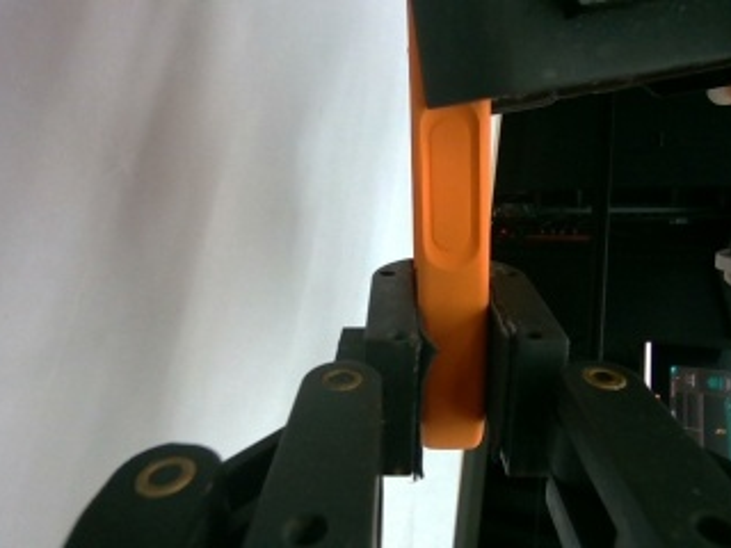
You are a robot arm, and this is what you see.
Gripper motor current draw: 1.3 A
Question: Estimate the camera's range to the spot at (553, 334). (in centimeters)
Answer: about 7.6cm

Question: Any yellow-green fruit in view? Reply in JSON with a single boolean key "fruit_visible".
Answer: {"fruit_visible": false}

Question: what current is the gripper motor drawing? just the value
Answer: 1.3 A

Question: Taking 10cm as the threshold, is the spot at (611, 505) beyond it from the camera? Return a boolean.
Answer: false

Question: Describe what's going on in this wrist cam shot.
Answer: A black two-finger gripper is holding a long orange piece with a rounded end and an oval recess. A pale, softly shaded surface fills the left side. The right side is mostly dark, with part of a lit screen near the edge.

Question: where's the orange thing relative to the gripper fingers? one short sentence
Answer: The orange piece is between the two black gripper fingers.

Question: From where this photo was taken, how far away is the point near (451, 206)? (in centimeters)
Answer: about 7.9cm

